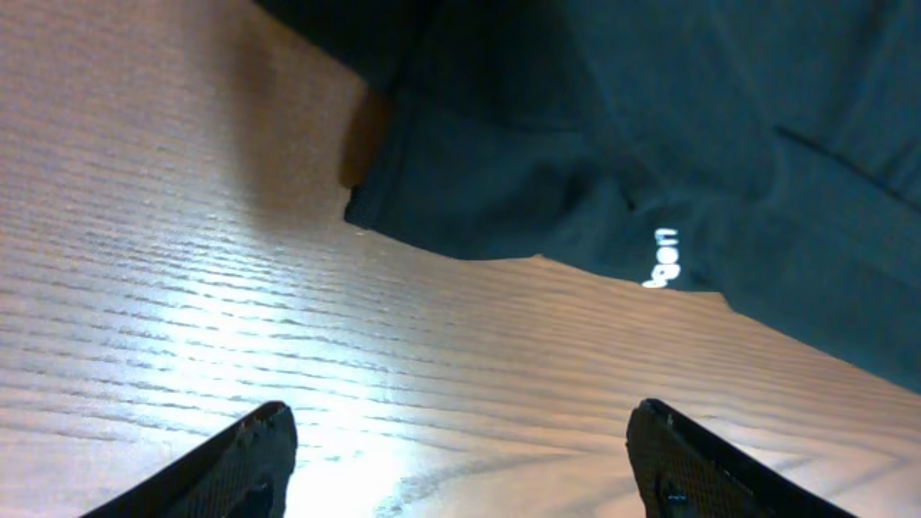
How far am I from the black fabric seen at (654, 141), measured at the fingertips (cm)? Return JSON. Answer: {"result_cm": 16.7}
